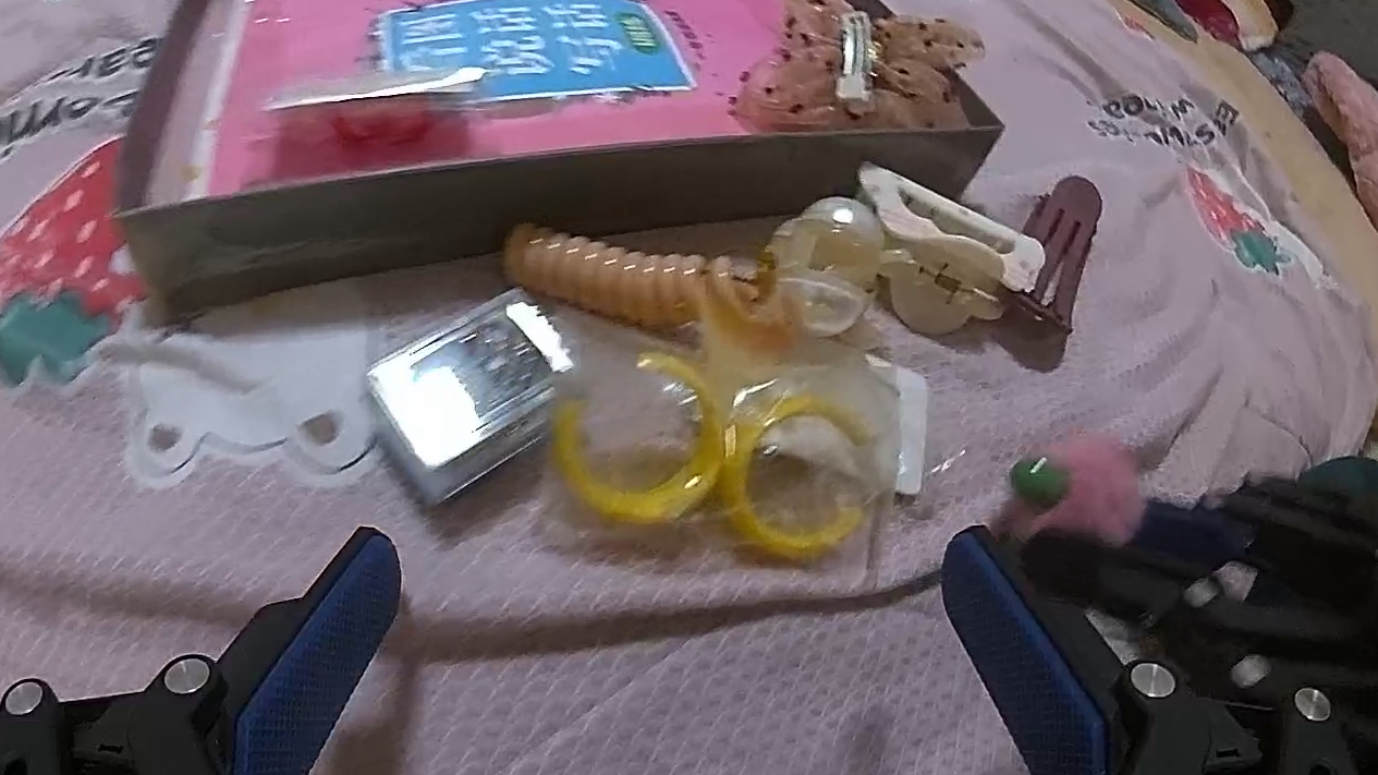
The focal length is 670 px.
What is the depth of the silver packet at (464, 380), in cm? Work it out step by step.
True span ~ 3.4 cm
Edge pixels: (435, 332), (512, 458)
Span in the image = sqrt((512 - 435)**2 + (458 - 332)**2) = 148 px
Distance = focal length * true span / span in the image = 670 * 3.4 / 148 = 15.4 cm
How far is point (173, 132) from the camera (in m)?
0.172
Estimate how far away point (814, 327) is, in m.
0.170
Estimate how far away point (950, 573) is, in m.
0.109
